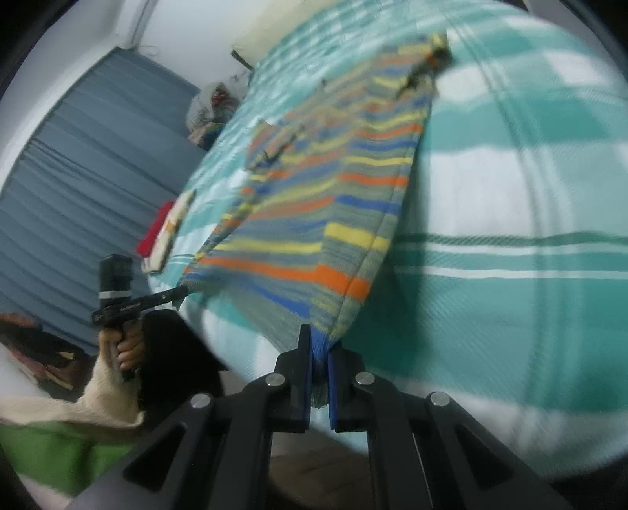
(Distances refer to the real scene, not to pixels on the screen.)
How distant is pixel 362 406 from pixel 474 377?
3.01 inches

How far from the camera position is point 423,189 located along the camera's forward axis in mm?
160

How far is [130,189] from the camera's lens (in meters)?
1.615

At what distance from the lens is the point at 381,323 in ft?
0.507

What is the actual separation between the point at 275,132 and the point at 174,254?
0.541 meters

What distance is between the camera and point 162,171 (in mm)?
1786

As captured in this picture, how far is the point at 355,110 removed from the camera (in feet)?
0.909

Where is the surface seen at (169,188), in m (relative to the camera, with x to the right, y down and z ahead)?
(-1.372, -0.759, 1.866)

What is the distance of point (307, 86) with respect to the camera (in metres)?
0.506

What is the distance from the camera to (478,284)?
0.114 m

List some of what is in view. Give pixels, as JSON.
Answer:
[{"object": "sweater", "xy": [322, 220]}]

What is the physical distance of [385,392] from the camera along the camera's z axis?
7.0 cm

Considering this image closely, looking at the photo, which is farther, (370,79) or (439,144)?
(370,79)

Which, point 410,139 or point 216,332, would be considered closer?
point 410,139

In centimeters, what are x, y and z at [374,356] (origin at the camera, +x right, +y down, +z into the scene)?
(3.9, 5.8, 15.1)

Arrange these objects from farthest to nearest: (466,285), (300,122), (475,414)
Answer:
(300,122) > (466,285) > (475,414)

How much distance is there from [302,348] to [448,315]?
86 mm

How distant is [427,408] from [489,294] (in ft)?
0.264
